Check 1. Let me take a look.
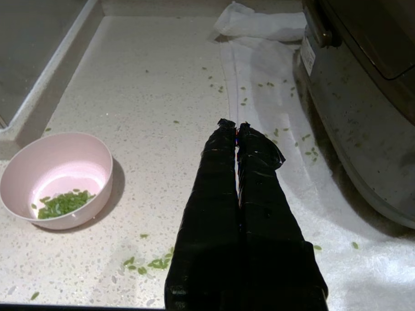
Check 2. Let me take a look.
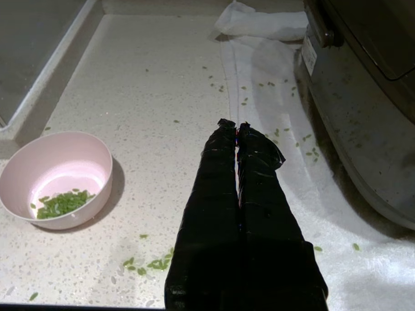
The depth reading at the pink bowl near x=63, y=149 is 14.3 inches.
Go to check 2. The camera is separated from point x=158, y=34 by 23.3 inches.
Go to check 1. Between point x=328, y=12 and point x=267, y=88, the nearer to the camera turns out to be point x=328, y=12.
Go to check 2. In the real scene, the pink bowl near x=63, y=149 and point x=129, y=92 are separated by 6.1 inches, point to point.
